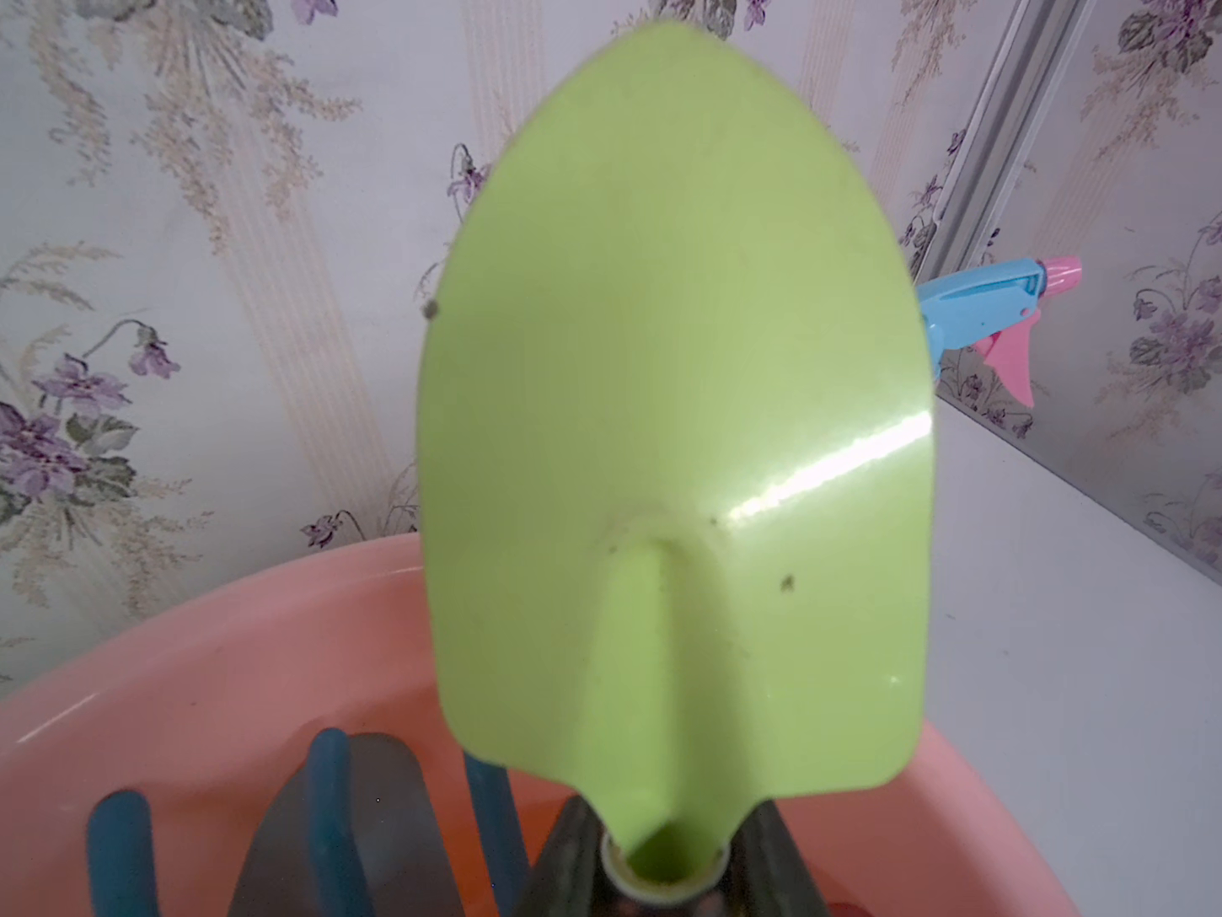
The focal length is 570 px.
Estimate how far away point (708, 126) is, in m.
0.068
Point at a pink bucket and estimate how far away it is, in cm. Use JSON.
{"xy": [189, 710], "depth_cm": 11.7}
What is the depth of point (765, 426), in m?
0.070
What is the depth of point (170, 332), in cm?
23.9
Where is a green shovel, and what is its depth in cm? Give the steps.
Position in the image: (677, 398)
Edges: (419, 459), (931, 446)
Span in pixels = √((931 − 419)² + (459 − 446)²) = 512 px
Real span ≈ 6.7 cm
Distance from the camera = focal length × real span ÷ span in pixels = 570 × 6.7 ÷ 512 = 7.5 cm
